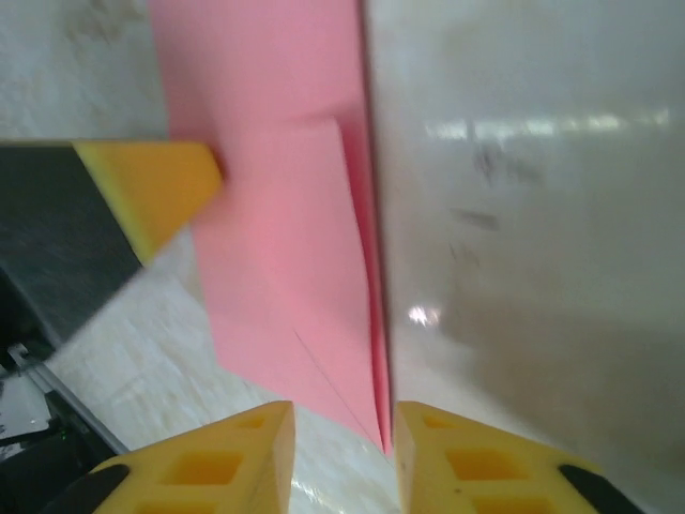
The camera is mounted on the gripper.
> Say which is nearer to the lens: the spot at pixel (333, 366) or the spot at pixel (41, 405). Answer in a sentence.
Measured from the camera, the closer of the spot at pixel (333, 366) and the spot at pixel (41, 405) is the spot at pixel (333, 366).
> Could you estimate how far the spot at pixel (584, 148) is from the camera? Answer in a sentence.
Judging by eye, the spot at pixel (584, 148) is 7.2 cm from the camera.
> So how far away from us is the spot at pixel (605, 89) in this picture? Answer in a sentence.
In camera coordinates, the spot at pixel (605, 89) has a depth of 6.8 cm.
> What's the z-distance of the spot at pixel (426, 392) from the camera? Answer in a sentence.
The range from the camera to the spot at pixel (426, 392) is 10.9 cm.
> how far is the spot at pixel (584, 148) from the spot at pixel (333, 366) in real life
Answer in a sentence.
The spot at pixel (333, 366) and the spot at pixel (584, 148) are 9.1 cm apart.
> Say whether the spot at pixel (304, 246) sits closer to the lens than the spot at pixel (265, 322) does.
yes
